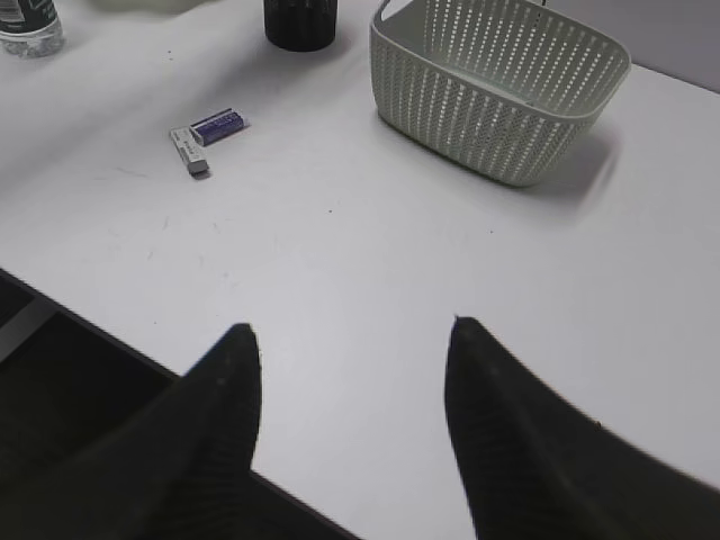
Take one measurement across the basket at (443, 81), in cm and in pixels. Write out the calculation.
Actual size ≈ 19.7 cm
Edge pixels: (371, 22), (590, 126)
Size in pixels = √((590 − 371)² + (126 − 22)²) = 242 px
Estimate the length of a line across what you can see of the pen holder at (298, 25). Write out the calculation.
Actual size ≈ 7.3 cm
Edge pixels: (266, 25), (335, 25)
Size in pixels = 335 − 266 = 69 px
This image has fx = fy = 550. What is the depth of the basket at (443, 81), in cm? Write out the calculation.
Distance = focal length × actual size / size in pixels = 550 × 19.7 / 242 = 44.8 cm
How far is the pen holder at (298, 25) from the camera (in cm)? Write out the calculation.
Distance = focal length × actual size / size in pixels = 550 × 7.3 / 69 = 58.2 cm
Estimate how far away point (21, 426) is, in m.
1.049
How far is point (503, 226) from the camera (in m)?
0.453
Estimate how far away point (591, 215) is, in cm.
47.0
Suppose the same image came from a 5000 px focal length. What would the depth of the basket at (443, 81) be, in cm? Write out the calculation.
Distance = focal length × actual size / size in pixels = 5000 × 19.7 / 242 = 407.0 cm
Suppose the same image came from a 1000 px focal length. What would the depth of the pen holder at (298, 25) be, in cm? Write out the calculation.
Distance = focal length × actual size / size in pixels = 1000 × 7.3 / 69 = 105.8 cm
